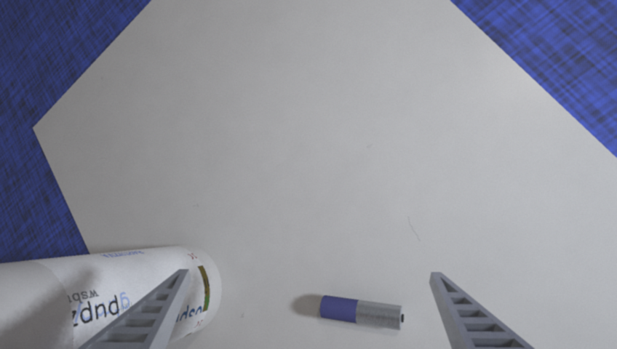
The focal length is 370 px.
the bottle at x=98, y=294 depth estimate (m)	0.184
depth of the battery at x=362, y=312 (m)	0.226
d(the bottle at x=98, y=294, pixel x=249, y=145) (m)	0.141
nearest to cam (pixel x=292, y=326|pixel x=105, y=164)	pixel x=292, y=326
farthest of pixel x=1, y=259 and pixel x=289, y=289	pixel x=1, y=259
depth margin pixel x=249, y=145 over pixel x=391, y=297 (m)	0.048
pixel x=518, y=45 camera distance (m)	0.227
